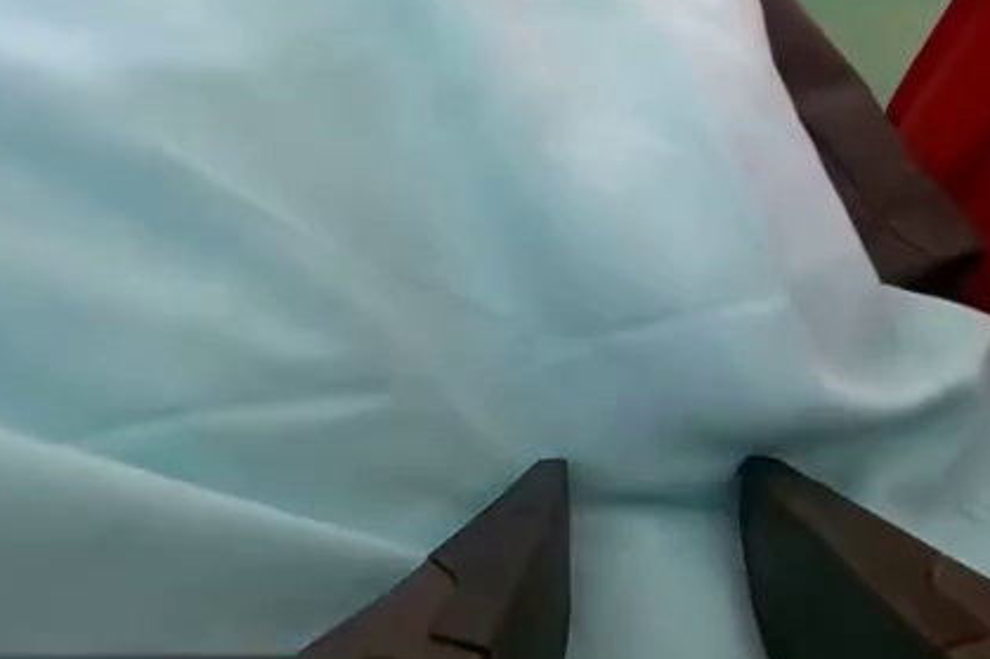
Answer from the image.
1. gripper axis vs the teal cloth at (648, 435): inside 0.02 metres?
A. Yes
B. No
A. Yes
